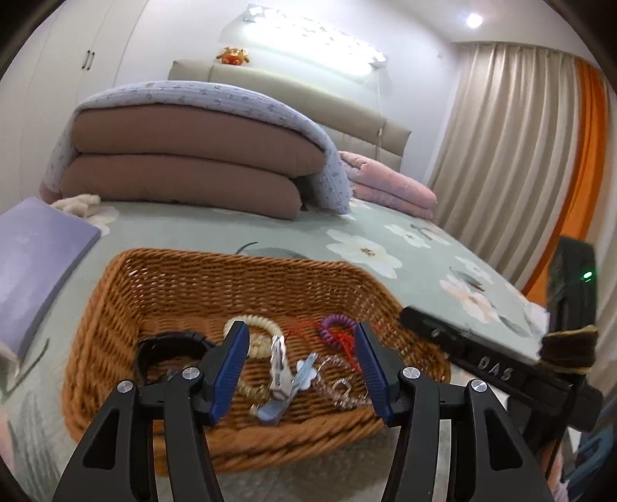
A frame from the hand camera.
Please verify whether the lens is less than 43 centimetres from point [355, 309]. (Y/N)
Y
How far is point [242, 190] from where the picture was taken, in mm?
About 492 millimetres.
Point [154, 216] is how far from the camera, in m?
About 0.388 metres.
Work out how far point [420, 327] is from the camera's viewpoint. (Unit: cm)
Roughly 15.6 centimetres.
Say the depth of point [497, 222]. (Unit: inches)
It's about 51.4 inches away.
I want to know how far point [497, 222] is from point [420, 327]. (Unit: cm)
180.7 centimetres or so.
